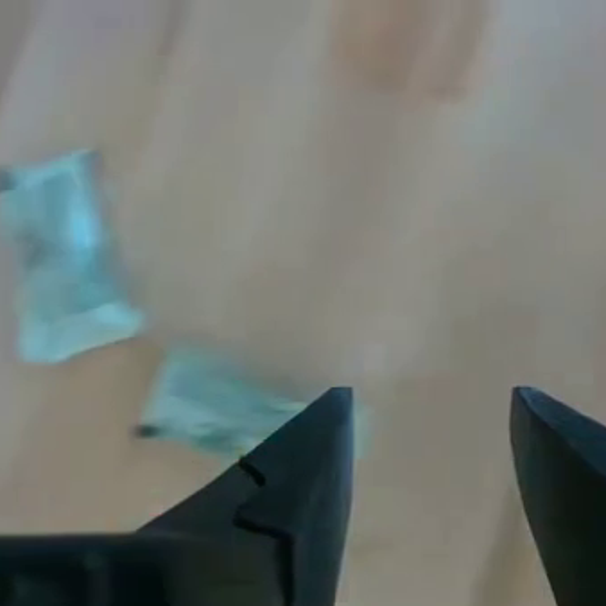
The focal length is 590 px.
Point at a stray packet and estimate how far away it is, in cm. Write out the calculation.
Position in the image: (79, 316)
Opposite edges: (43, 164), (84, 349)
Size in the image = √((84 − 43)² + (349 − 164)²) = 189 px
Actual size ≈ 5.5 cm
Depth = focal length × actual size ÷ size in the image = 590 × 5.5 ÷ 189 = 17.2 cm
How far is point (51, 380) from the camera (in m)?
0.17
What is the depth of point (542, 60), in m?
0.16
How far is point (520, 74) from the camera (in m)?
0.16
